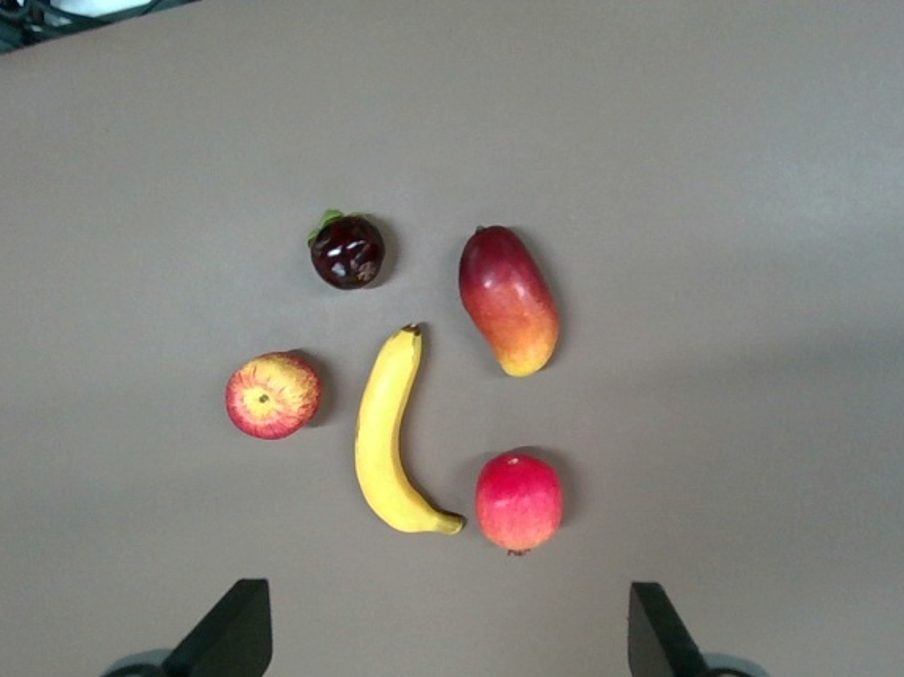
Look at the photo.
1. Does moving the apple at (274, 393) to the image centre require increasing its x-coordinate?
yes
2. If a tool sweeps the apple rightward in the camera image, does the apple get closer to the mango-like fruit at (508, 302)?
yes
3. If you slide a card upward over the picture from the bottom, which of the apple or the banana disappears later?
the apple
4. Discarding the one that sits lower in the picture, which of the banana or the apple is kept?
the apple
